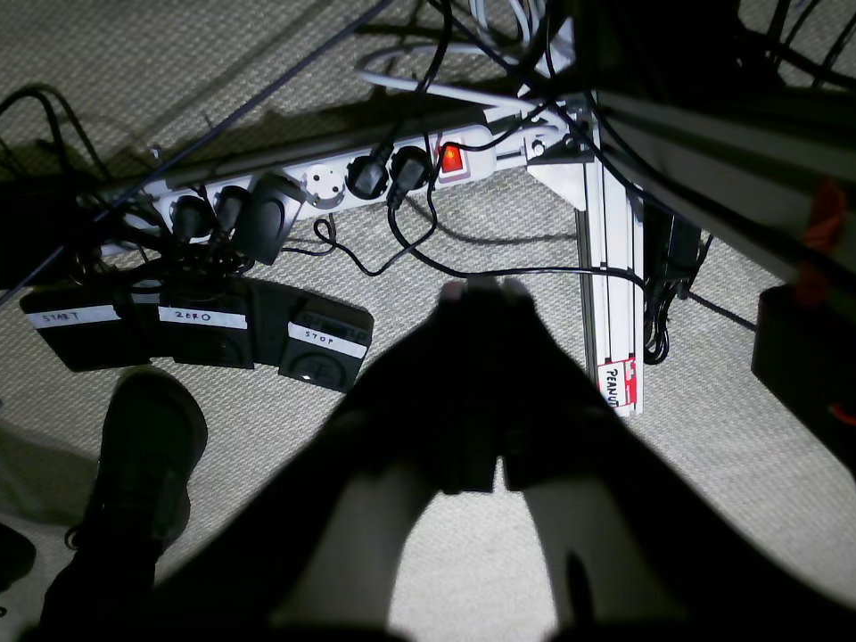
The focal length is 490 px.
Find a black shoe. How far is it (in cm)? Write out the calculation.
Location: (136, 514)
Edges: (122, 547), (174, 380)
Apparent size = sqrt((174 - 122)^2 + (547 - 380)^2) = 175 px
Real size: about 19.2 cm
Distance from the camera = focal length * real size / apparent size = 490 * 19.2 / 175 = 53.8 cm
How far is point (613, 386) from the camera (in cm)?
58.6
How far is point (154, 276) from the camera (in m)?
0.48
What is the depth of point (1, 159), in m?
0.47
